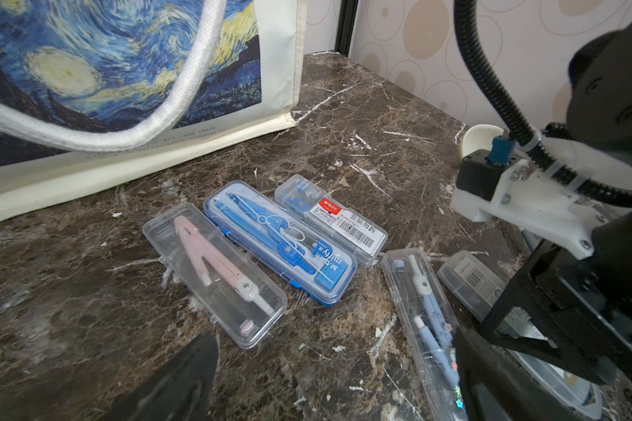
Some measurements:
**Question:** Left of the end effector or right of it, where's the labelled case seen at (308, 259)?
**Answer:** Looks like left.

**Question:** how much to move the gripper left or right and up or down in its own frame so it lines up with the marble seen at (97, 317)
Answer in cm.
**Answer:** It's 17 centimetres left and 5 centimetres down in the gripper's frame.

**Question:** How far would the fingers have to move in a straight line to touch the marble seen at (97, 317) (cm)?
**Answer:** The gap is 19 centimetres.

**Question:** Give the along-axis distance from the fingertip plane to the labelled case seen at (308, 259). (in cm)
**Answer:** About 11 centimetres, forward only.

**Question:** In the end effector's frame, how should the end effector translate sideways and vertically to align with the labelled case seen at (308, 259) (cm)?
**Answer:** Move 2 centimetres left and 4 centimetres down.

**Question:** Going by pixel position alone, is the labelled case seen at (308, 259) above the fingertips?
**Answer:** Yes.

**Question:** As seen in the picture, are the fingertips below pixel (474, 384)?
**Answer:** No.

